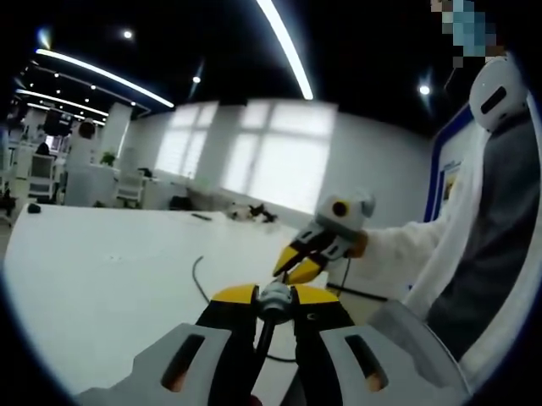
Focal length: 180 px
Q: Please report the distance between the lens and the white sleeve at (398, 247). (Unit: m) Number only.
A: 0.29
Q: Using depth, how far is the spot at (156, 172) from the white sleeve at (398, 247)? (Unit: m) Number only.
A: 4.33
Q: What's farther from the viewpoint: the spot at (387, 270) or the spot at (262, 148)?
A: spot at (262, 148)
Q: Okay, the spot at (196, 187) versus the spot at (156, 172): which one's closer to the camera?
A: spot at (196, 187)
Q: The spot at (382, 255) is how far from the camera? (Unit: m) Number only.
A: 0.29
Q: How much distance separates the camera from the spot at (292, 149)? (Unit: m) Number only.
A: 2.48
